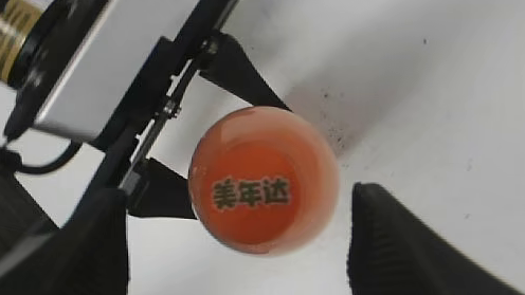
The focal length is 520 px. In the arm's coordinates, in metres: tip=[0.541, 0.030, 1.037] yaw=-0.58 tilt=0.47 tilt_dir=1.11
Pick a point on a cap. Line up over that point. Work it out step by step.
Cap: pixel (264, 181)
Where the gripper would land: (244, 210)
Error right in the picture ≈ 0.005 m
Error up in the picture ≈ 0.008 m
Picture right, in the arm's axes = (cos(yaw), sin(yaw)) = (cos(-0.58), sin(-0.58)) = (0.836, -0.548)
Picture up, in the arm's axes = (-sin(yaw), cos(yaw)) = (0.548, 0.836)
Move = error right × picture right + error up × picture up = 0.005 × (0.836, -0.548) + 0.008 × (0.548, 0.836) = (0.009, 0.004) m
Target = tip + move = (0.541, 0.030) + (0.009, 0.004) = (0.550, 0.034) m
Length of the move = √(0.009² + 0.004²) = 0.010 m
Already lined up (within 0.02 m)? 0.010 < 0.02, so yes
